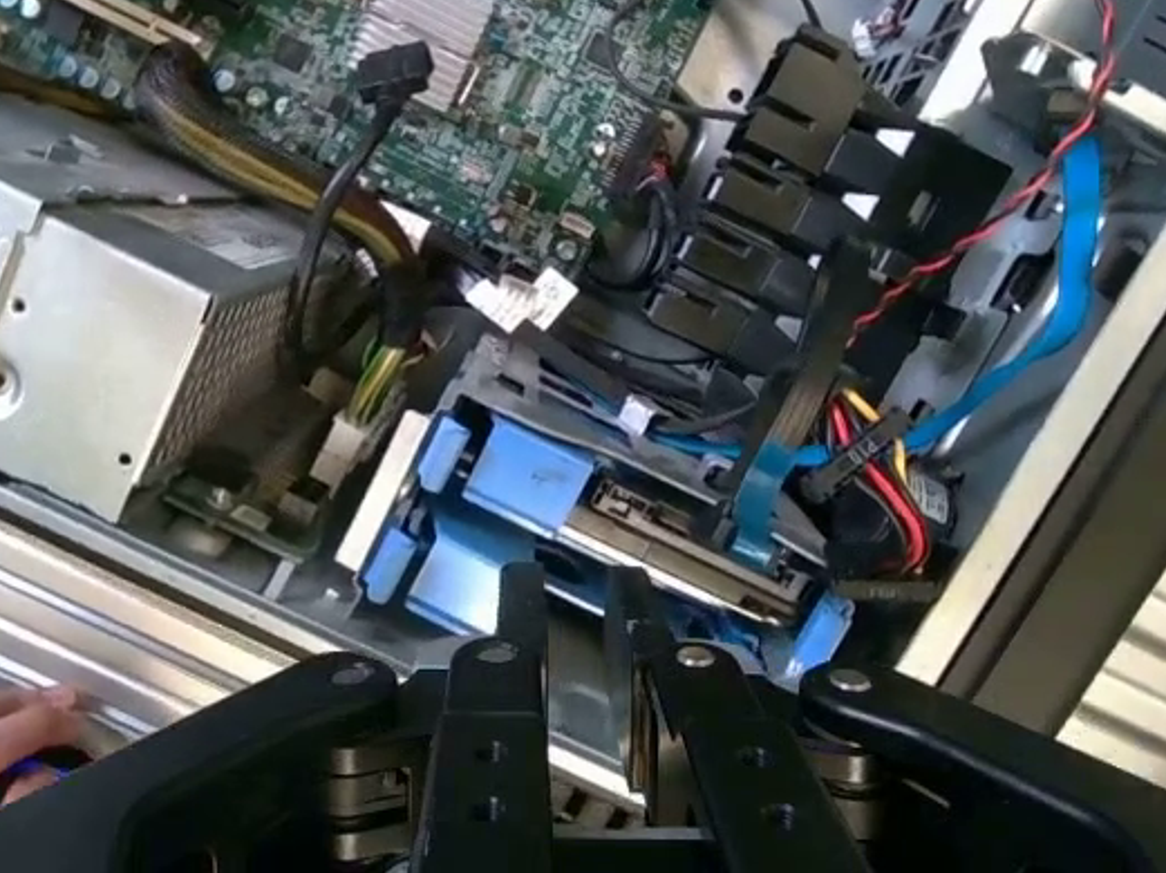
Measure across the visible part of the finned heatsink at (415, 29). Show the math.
Real span ≈ 4.6 cm
Opposite edges: (363, 1), (473, 60)
Span in pixels = √((473 - 363)² + (60 - 1)²) = 125 px
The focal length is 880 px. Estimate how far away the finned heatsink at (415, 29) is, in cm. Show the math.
Depth = focal length · real span / span in pixels = 880 · 4.6 / 125 = 32.4 cm
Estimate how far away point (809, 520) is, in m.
0.259
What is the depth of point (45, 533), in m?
0.210
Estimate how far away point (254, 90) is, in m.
0.337
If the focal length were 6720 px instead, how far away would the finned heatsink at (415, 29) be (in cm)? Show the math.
Depth = focal length · real span / span in pixels = 6720 · 4.6 / 125 = 247.3 cm
